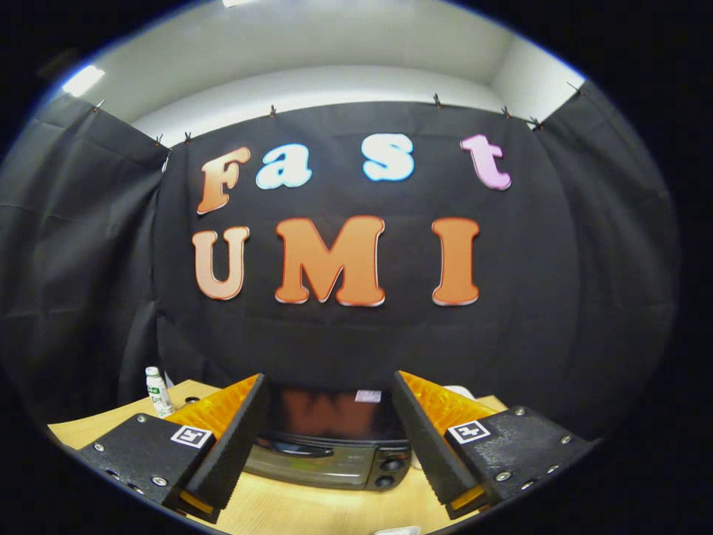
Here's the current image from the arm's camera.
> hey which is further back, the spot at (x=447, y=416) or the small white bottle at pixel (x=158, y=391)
the small white bottle at pixel (x=158, y=391)
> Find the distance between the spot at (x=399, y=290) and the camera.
0.697 m
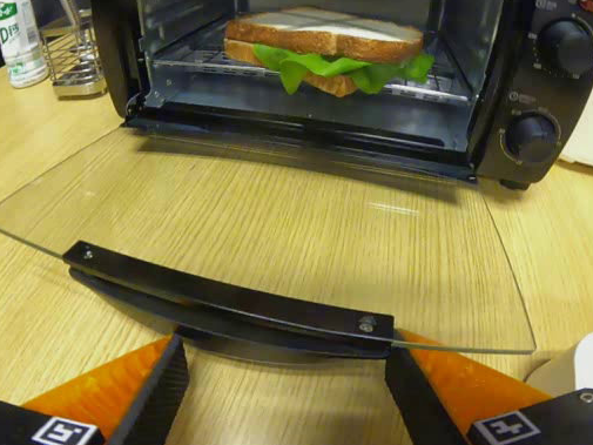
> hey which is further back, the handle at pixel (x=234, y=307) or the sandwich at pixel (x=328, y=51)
the sandwich
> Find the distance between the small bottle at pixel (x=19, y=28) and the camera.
0.307 m
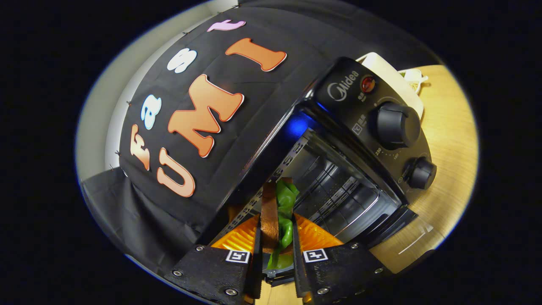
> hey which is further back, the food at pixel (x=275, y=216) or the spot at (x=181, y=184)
the spot at (x=181, y=184)
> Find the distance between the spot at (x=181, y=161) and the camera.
0.573 m
